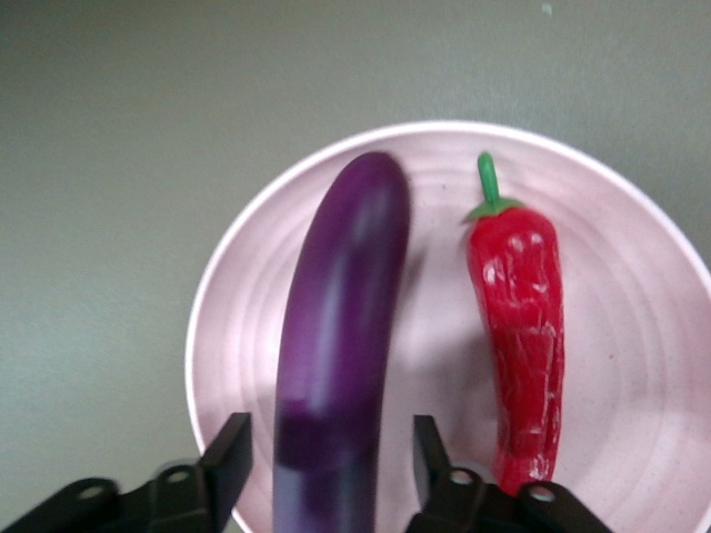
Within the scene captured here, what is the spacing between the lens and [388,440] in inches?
7.27

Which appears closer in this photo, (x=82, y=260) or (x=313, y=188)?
(x=313, y=188)

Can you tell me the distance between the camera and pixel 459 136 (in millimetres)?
144

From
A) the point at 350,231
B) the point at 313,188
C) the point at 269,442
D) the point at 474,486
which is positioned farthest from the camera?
the point at 269,442

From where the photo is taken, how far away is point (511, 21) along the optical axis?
0.526ft

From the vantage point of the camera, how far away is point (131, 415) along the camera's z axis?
215mm

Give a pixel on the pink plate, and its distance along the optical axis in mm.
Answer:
(644, 333), 154 mm

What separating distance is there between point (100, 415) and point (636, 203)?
0.255 m

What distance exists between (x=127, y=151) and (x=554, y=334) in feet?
0.647

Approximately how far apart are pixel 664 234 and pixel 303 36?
0.154 metres

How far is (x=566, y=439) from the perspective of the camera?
0.169 metres

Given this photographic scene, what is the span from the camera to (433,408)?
0.588ft

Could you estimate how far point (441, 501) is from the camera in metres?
0.101

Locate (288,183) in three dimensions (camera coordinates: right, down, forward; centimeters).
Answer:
(-2.6, -3.2, 15.8)

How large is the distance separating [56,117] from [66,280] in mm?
79

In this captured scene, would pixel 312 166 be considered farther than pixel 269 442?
No

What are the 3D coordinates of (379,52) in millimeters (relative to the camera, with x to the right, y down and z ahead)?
(8, -88, 172)

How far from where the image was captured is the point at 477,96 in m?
0.166
